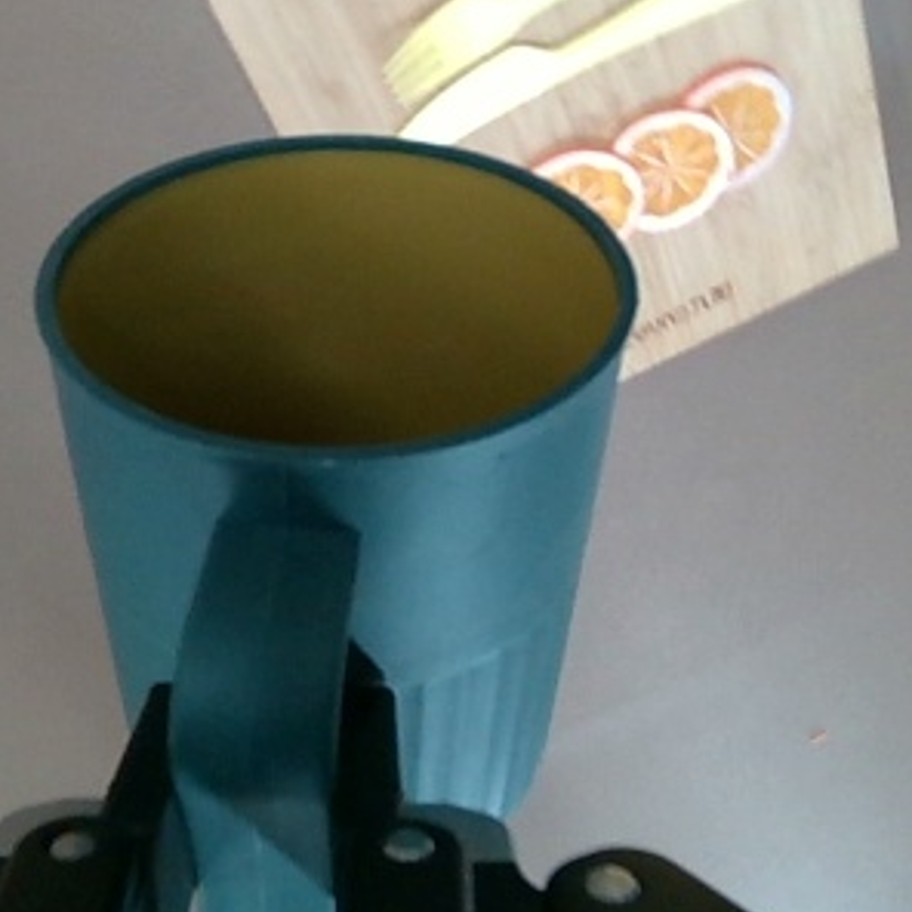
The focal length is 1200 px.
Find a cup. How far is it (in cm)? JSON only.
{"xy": [337, 349], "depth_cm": 19.9}
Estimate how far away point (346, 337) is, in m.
0.197
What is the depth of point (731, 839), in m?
0.895
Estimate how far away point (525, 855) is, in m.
0.840
